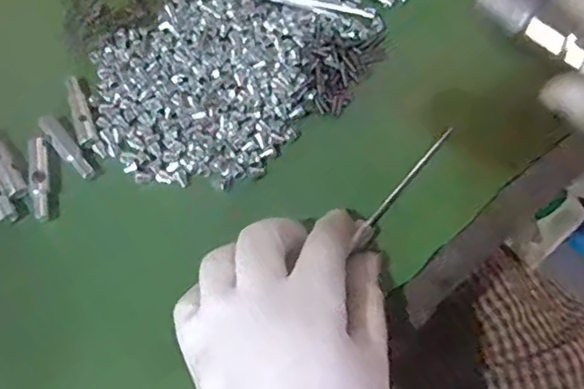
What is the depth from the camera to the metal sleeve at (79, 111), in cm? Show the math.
Edge pixels: (70, 77), (89, 145)
Actual span parallel to the image plane: about 4.4 cm
Apparent span = sqrt((89 - 70)^2 + (145 - 77)^2) = 71 px
Focal length: about 570 px
Depth = focal length * actual span / apparent span = 570 * 4.4 / 71 = 35.3 cm
